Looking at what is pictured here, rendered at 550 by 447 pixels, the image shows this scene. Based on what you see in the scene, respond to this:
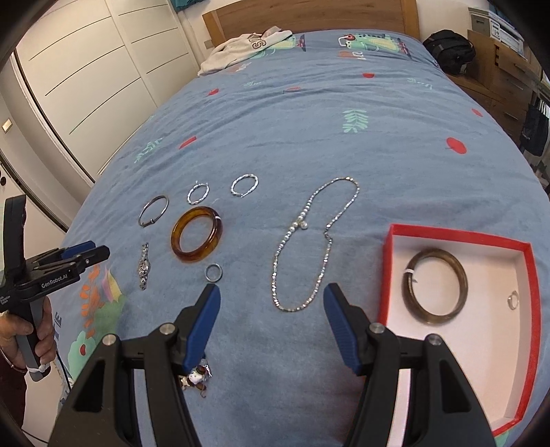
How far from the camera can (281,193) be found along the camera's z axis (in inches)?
10.23

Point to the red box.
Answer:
[392, 272]

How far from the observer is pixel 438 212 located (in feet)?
0.629

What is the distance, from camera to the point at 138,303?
0.763 ft

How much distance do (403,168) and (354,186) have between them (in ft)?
0.274

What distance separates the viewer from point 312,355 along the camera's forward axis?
0.502 feet

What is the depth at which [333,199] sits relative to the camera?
0.776 ft

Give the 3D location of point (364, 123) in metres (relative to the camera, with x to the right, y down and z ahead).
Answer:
(0.166, -0.194, 0.317)

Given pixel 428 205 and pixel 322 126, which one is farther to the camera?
pixel 322 126

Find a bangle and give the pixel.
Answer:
(435, 287)

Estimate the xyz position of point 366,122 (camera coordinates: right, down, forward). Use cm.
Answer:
(17.3, -19.9, 31.9)

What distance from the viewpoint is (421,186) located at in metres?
0.217

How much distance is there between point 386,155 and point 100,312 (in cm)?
50.6

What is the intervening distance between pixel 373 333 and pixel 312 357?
0.344 ft

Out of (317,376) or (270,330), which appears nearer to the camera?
(317,376)

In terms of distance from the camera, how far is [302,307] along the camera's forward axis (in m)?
0.178

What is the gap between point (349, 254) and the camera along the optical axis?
19.4 centimetres

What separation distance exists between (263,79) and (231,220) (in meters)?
0.601

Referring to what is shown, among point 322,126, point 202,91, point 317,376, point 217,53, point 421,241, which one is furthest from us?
point 217,53

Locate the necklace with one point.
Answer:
[309,248]
